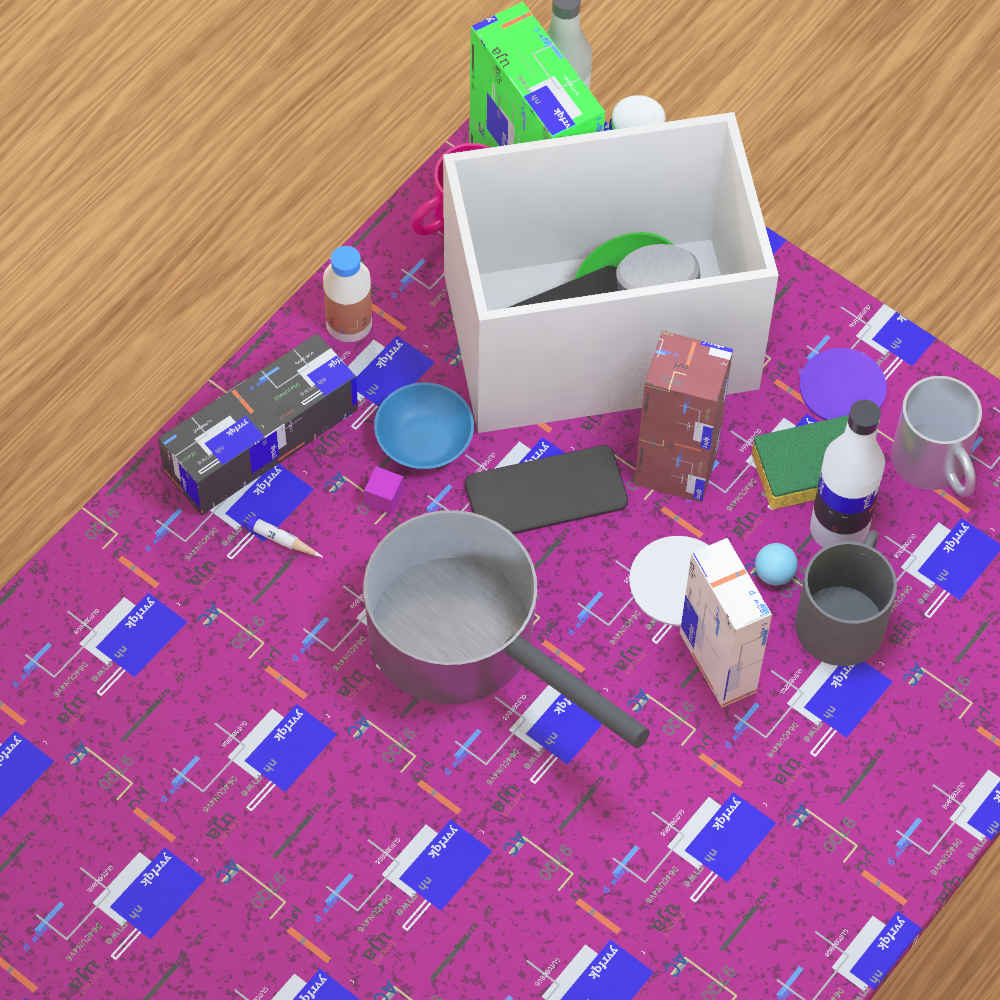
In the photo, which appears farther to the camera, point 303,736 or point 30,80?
point 30,80

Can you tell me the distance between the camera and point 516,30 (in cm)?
325.3

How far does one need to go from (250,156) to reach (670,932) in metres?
1.622

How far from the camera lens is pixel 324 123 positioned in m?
4.298

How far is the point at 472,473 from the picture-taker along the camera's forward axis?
3.234m

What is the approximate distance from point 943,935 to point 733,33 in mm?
1347

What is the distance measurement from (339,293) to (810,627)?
1.955ft

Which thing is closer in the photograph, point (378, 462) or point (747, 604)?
point (747, 604)

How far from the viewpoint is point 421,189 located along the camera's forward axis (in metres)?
3.411

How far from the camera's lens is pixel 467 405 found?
3248mm

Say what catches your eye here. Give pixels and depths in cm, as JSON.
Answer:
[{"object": "bowl", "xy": [424, 425], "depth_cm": 326.4}, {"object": "coaster", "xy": [841, 382], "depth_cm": 329.6}]

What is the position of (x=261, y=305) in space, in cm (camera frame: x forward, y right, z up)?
(415.6, -31.5, 25.7)

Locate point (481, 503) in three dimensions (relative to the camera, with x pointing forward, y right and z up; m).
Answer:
(3.216, -0.019, -0.004)

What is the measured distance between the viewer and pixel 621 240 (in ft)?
10.838

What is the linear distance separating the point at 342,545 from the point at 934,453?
1.990 ft

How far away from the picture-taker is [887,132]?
4304 mm

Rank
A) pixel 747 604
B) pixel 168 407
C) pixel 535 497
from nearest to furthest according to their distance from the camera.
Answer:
pixel 747 604 → pixel 535 497 → pixel 168 407

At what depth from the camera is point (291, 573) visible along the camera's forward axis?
318.3 cm
